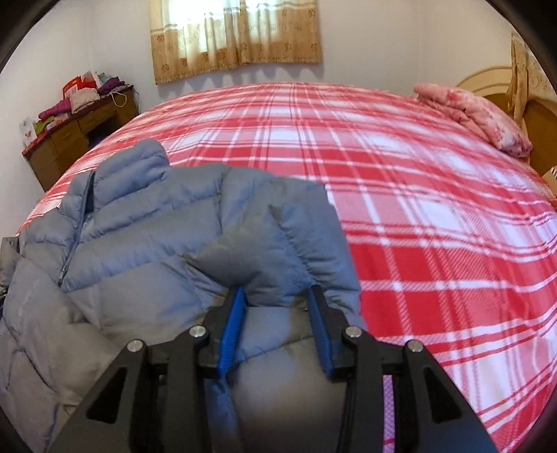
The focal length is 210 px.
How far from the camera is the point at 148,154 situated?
0.662 ft

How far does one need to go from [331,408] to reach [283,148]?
0.931 feet

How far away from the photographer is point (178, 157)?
28.7 cm

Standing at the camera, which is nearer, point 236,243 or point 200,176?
point 236,243

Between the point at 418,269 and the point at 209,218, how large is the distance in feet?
0.526

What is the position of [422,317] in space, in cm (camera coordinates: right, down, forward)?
(10.1, 5.4, 10.9)

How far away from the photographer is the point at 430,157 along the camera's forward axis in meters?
0.257

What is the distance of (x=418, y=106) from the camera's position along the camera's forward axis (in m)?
0.568

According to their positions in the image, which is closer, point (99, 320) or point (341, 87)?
point (99, 320)

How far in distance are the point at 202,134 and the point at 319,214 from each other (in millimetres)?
327

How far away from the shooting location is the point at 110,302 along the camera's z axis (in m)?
0.098

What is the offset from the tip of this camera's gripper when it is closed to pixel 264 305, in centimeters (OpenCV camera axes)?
(-0.5, 0.0, -2.0)

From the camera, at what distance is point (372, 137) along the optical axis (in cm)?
30.0

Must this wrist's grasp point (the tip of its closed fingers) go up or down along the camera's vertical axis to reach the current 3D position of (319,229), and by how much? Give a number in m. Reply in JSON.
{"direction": "up", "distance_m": 0.041}

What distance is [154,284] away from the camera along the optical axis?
0.107 meters

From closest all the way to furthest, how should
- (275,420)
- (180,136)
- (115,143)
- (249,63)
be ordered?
(275,420) < (180,136) < (115,143) < (249,63)

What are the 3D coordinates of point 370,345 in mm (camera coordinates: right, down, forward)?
(36, 40, 64)

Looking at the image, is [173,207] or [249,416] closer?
[249,416]

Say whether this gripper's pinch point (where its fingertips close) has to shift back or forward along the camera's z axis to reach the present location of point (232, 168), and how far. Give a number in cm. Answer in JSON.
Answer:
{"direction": "forward", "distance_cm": 5.3}

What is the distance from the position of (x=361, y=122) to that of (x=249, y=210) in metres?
0.363

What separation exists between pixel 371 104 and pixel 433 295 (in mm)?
598

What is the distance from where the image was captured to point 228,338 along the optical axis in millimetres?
77

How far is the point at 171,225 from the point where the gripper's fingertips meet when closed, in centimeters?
8.6

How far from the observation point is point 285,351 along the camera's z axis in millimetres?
86

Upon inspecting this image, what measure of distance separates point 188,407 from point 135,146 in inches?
10.58

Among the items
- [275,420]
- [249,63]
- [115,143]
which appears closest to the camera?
[275,420]

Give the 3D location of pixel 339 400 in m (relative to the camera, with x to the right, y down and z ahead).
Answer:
(0.027, 0.066, 0.064)
